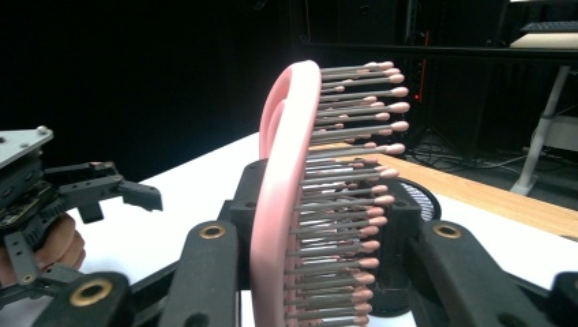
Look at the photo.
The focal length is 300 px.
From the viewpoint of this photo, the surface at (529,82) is 1.5 meters away.
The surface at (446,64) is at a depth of 1.7 meters.
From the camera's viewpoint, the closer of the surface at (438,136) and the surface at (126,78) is the surface at (126,78).
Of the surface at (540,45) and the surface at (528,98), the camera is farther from the surface at (528,98).
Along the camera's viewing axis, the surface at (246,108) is 1.5 meters out.
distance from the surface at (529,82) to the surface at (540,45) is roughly 0.7 meters
